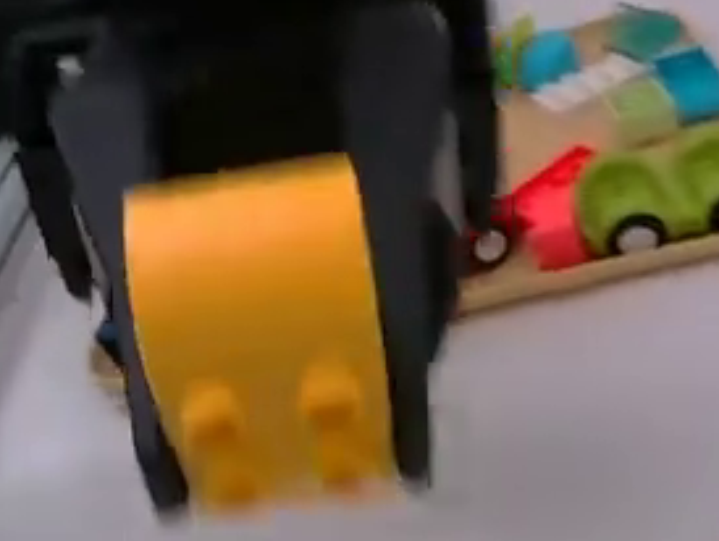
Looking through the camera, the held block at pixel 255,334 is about 137 mm away.
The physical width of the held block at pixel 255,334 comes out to 32 mm.
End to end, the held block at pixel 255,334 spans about 46 mm.
